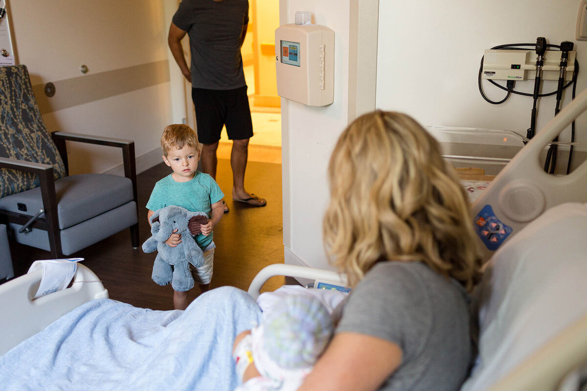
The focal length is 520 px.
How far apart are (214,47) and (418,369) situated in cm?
340

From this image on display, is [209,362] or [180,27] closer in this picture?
[209,362]

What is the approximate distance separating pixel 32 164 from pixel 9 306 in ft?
4.76

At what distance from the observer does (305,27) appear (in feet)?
7.75

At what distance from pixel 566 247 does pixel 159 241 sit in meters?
1.60

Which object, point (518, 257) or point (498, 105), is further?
point (498, 105)

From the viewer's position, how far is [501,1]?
2.19 m

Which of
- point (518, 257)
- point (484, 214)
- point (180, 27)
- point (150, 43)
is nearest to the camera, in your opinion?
point (518, 257)

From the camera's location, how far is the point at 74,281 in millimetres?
1772

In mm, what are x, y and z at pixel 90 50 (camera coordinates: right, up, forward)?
(-1658, 1190, 4230)

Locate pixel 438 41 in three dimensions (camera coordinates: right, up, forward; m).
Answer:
(0.64, 0.69, 2.30)

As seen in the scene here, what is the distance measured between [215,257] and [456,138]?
1743mm

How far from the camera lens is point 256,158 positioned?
18.0ft

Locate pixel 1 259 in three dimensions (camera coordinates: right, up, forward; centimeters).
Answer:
(-155, -34, 275)

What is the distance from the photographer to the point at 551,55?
2.18 meters

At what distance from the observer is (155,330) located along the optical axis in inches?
64.2

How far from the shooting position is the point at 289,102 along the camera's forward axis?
2.82 metres

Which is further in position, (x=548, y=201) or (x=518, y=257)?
(x=548, y=201)

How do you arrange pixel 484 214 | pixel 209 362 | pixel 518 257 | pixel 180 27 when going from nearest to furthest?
pixel 518 257 → pixel 209 362 → pixel 484 214 → pixel 180 27

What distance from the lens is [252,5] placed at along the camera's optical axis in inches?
288

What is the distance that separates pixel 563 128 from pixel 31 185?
9.50 feet

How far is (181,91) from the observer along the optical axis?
5.43m

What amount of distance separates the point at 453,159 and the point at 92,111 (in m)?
3.22
